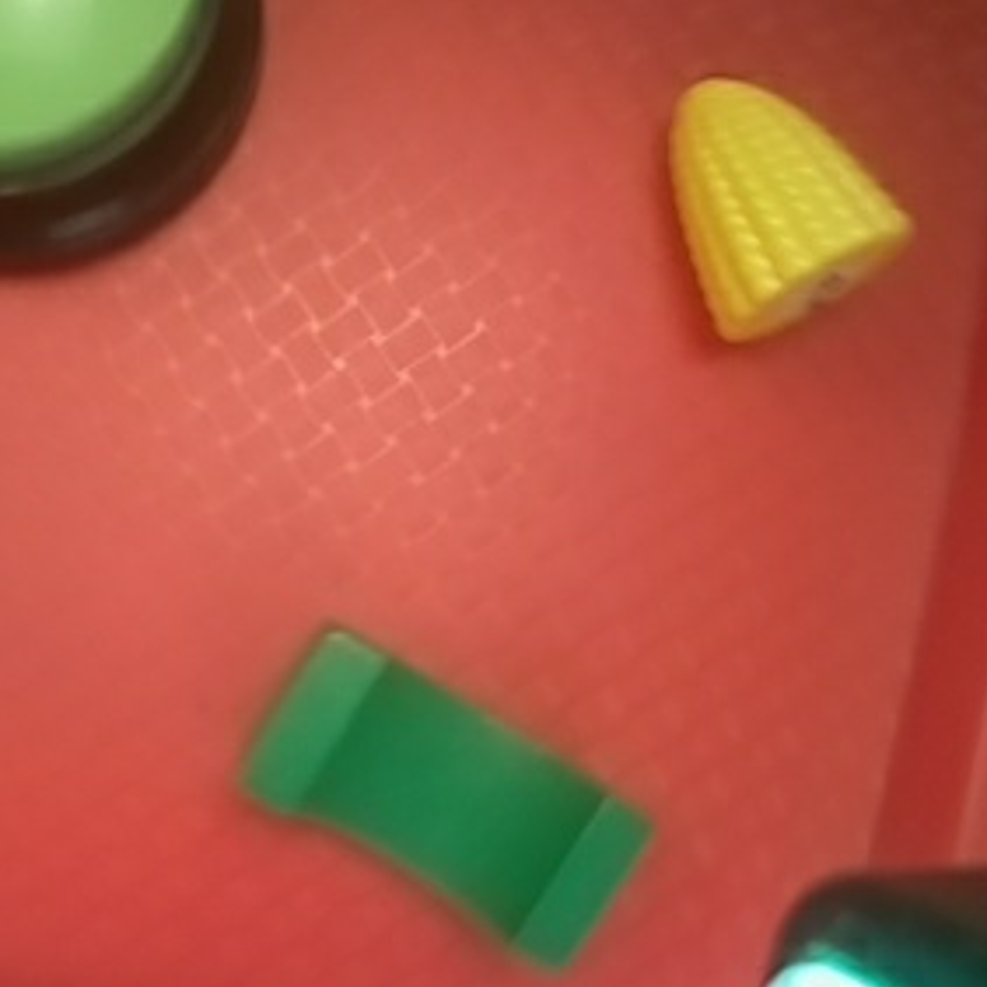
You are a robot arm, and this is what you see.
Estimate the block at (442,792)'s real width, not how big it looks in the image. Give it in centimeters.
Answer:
3.0 centimeters
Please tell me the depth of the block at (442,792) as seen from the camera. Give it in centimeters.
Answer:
19.7 centimeters
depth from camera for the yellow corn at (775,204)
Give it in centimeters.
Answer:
18.5 centimeters
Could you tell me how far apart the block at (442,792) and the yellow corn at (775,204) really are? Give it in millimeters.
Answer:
111 millimeters
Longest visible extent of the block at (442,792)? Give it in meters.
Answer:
0.064 meters
